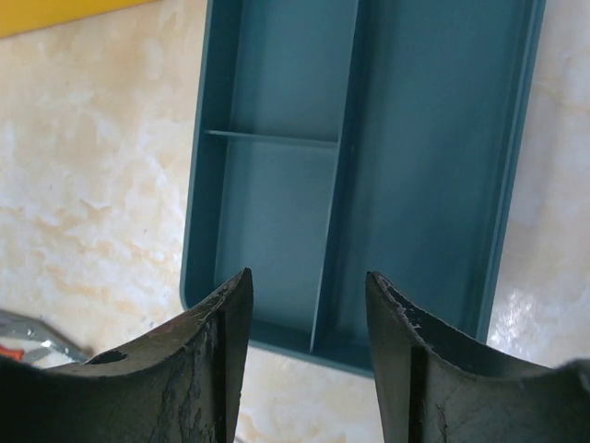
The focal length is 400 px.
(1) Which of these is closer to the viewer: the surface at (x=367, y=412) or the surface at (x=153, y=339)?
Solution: the surface at (x=153, y=339)
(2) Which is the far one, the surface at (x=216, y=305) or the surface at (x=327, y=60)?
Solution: the surface at (x=327, y=60)
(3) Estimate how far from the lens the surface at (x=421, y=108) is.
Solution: approx. 197 mm
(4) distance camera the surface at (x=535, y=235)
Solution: approx. 182 mm
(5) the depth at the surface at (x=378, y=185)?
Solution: approx. 207 mm
